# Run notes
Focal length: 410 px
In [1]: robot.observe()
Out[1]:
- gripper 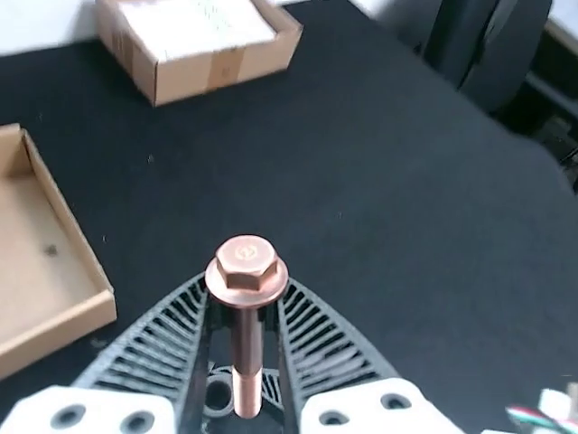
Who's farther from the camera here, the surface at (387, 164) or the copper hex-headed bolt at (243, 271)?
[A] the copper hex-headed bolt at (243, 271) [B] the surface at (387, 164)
B
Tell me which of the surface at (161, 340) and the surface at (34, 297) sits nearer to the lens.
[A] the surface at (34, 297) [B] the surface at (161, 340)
B
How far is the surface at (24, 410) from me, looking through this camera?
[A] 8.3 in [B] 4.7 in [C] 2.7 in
C
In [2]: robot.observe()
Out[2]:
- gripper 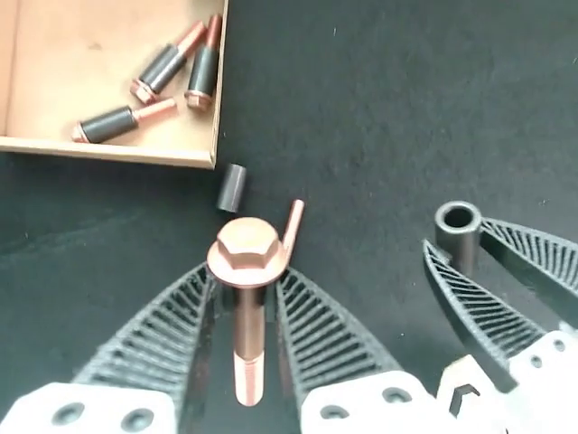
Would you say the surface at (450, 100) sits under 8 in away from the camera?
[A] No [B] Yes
A
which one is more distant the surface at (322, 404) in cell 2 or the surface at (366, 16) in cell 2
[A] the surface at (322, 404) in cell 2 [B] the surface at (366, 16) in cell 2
B
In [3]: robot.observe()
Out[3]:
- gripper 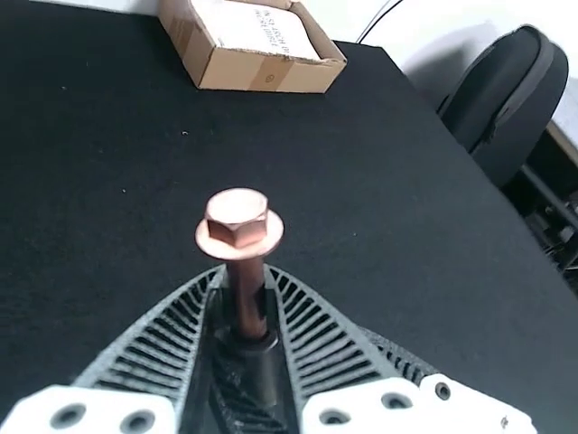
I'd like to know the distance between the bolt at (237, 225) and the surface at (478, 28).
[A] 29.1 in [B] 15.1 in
A
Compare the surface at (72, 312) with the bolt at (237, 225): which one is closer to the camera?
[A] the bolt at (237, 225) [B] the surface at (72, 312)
A
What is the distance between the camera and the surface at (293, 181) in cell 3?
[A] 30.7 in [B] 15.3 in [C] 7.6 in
B
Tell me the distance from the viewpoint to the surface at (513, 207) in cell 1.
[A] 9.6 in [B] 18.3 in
B
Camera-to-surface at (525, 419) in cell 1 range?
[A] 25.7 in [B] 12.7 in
B
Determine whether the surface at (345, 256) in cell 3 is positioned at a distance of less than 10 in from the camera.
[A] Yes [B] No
B
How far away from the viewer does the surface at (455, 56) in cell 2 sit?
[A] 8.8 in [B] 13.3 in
B
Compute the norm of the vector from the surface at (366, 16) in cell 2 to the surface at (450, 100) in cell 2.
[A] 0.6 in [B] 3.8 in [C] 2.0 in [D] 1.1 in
B
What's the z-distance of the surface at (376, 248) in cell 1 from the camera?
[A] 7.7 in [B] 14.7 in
B
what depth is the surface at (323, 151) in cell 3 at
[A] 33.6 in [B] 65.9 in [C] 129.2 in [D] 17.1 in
D
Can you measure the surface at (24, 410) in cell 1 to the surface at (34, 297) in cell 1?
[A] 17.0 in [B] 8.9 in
B
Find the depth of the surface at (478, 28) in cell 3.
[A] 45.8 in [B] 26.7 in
B
